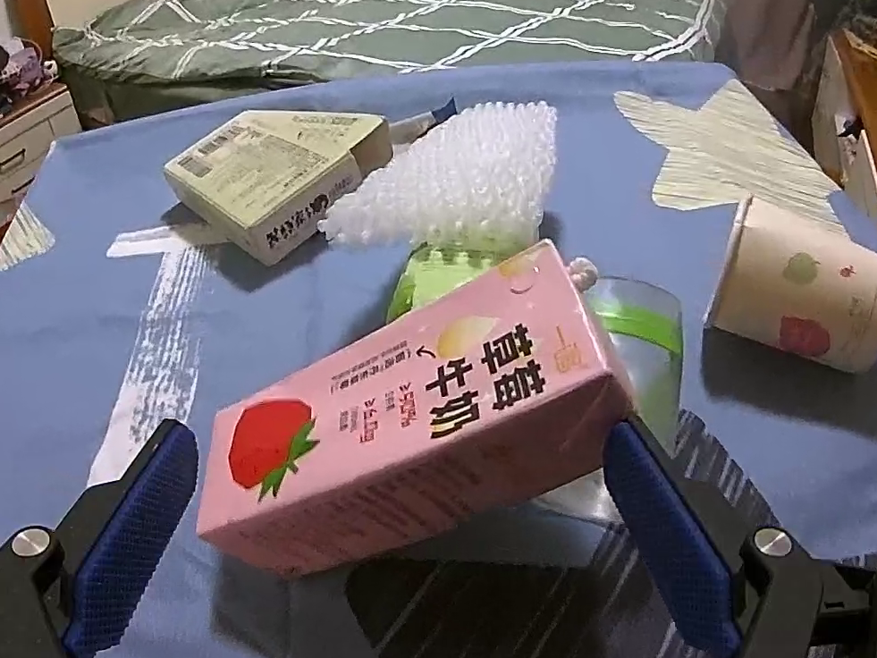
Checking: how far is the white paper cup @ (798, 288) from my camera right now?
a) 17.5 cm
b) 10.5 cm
a) 17.5 cm
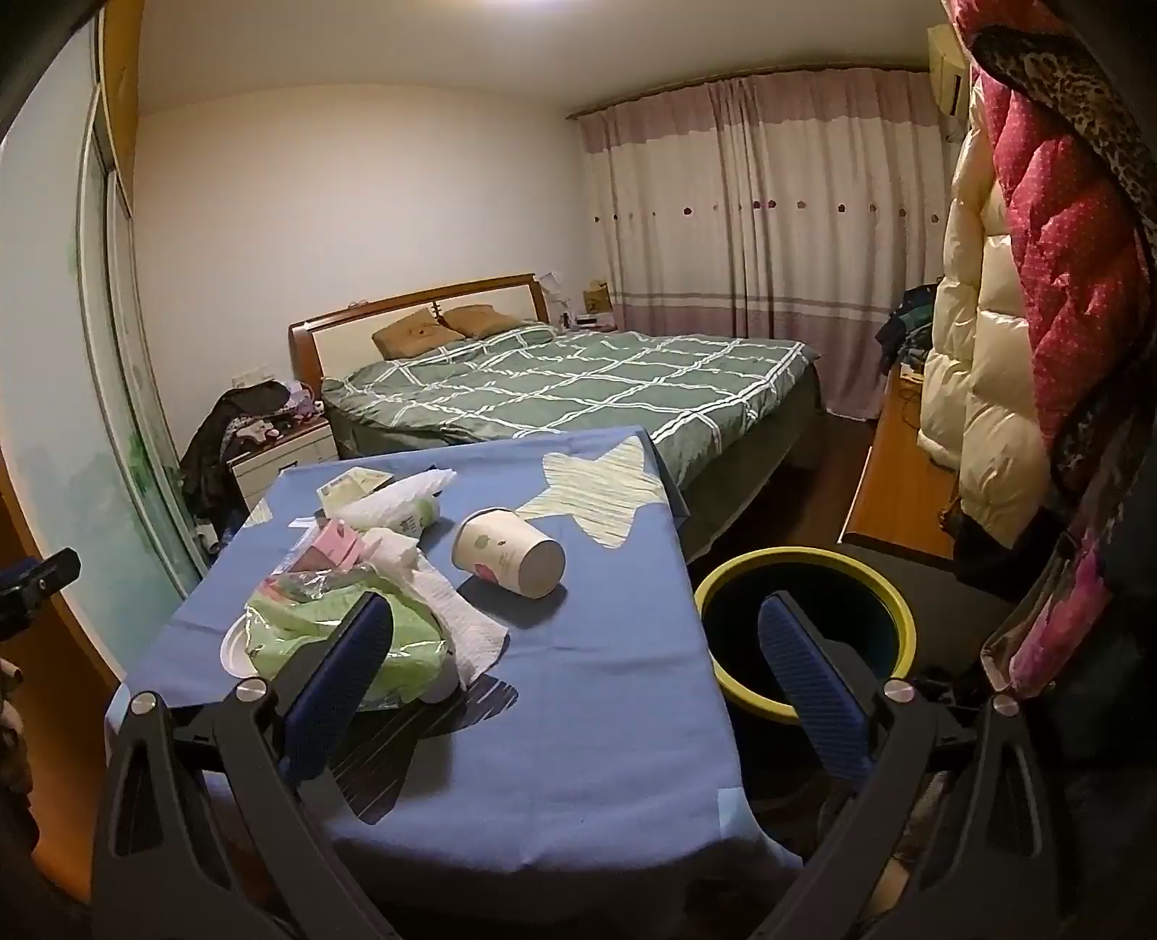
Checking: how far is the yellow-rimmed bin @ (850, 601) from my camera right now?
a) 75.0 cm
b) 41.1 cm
b) 41.1 cm
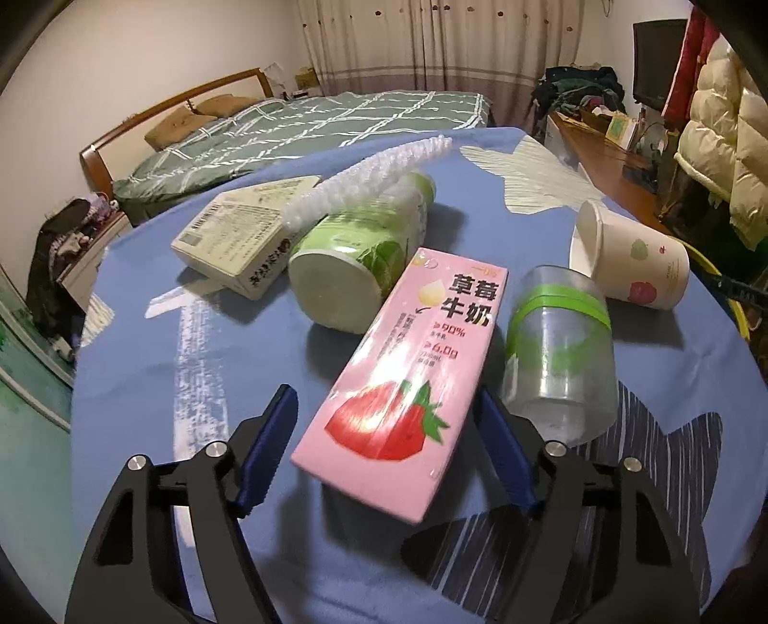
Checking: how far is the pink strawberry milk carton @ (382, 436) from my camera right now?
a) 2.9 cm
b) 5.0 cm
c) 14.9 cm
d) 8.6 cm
d) 8.6 cm
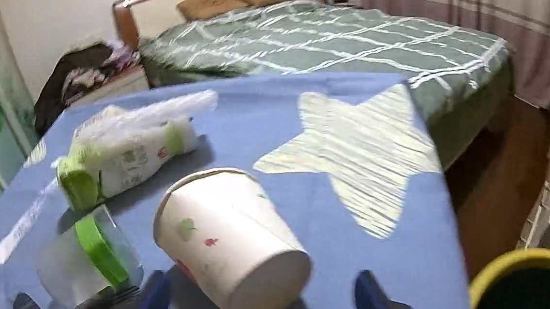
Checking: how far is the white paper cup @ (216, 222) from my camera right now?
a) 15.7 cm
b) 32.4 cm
a) 15.7 cm
